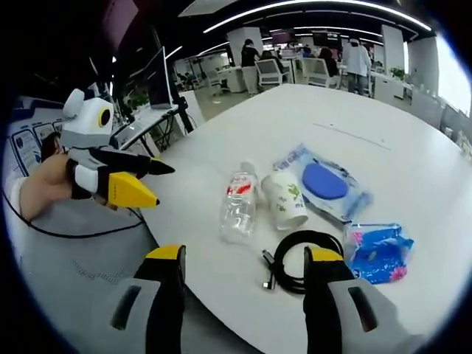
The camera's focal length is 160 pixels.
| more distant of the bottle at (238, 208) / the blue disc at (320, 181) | the blue disc |
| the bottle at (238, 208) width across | 5 cm |
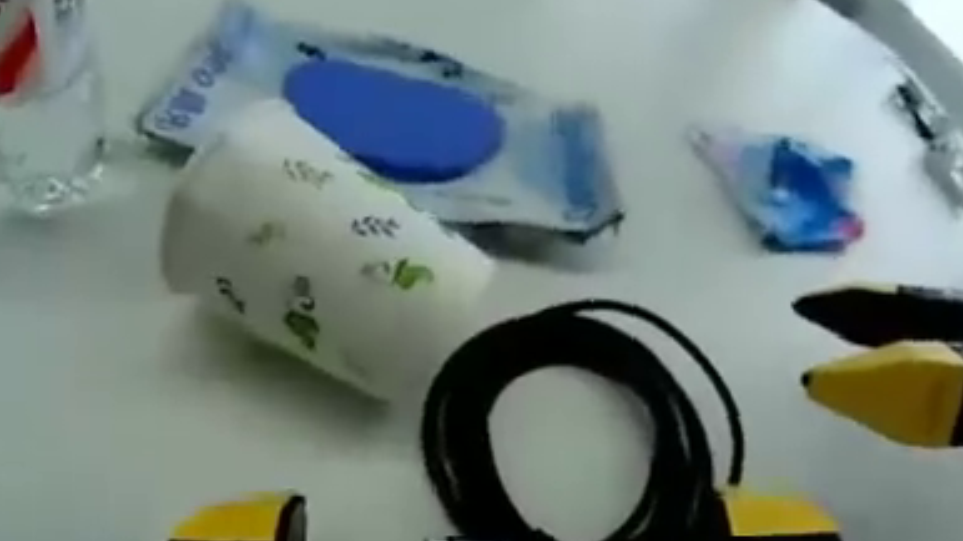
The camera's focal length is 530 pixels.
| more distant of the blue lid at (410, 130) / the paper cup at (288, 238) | the blue lid |
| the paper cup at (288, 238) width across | 6 cm |
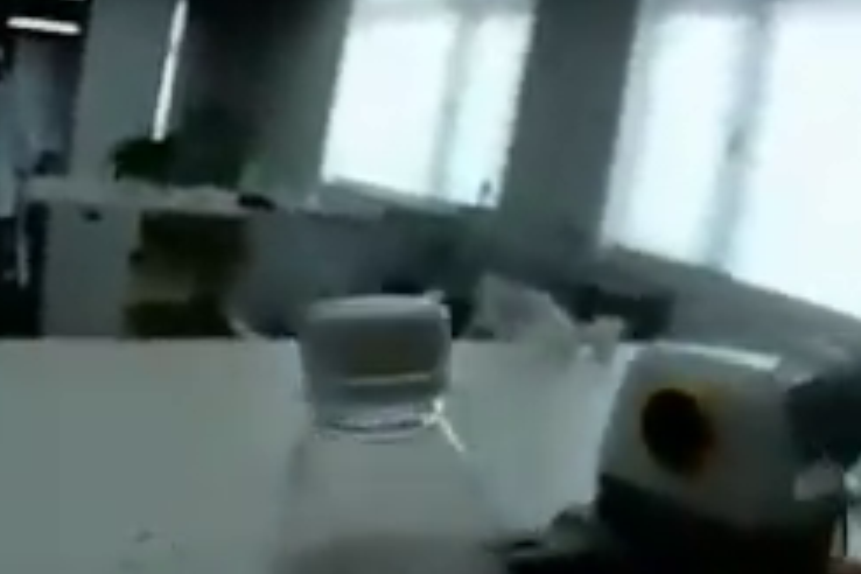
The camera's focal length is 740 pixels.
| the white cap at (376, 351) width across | 2 cm |
